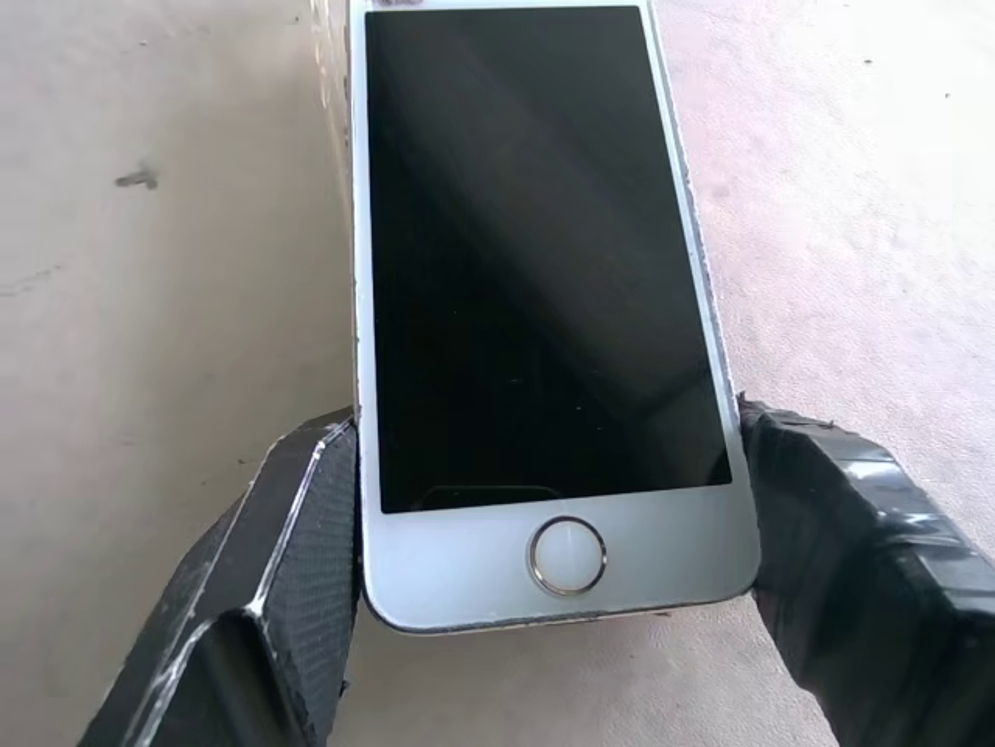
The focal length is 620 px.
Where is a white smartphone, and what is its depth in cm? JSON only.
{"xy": [554, 466], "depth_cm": 8.8}
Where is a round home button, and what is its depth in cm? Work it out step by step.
Pixel: (568, 556)
Edges: (540, 528), (595, 583)
Size in the image = sqrt((595 - 540)**2 + (583 - 528)**2) = 78 px
Real size ~ 1.0 cm
Depth = focal length * real size / size in the image = 620 * 1.0 / 78 = 7.9 cm
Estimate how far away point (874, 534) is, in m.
0.063
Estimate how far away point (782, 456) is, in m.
0.081
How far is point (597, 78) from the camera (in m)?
0.110
